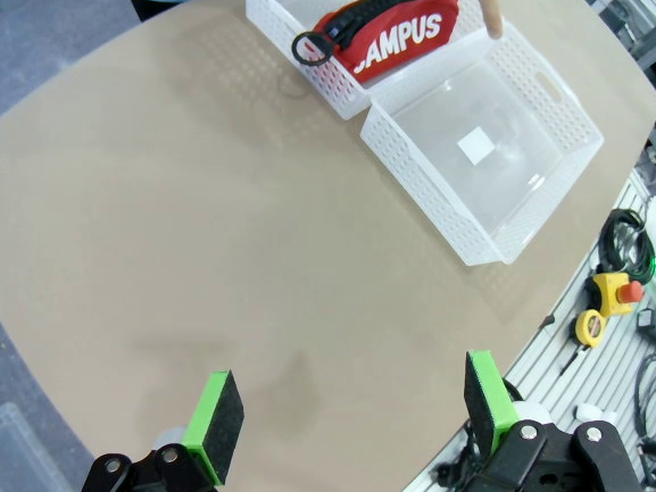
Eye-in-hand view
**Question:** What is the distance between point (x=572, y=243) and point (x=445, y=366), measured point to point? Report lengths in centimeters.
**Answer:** 26.6 cm

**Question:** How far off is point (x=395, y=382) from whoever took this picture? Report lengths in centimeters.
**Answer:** 39.6 cm

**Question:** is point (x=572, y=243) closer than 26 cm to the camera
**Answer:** no

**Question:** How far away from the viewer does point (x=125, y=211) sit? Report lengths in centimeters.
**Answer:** 37.0 cm

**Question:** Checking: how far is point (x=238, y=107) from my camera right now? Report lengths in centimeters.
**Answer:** 42.5 cm

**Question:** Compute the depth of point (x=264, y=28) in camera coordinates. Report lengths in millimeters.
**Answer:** 445 mm

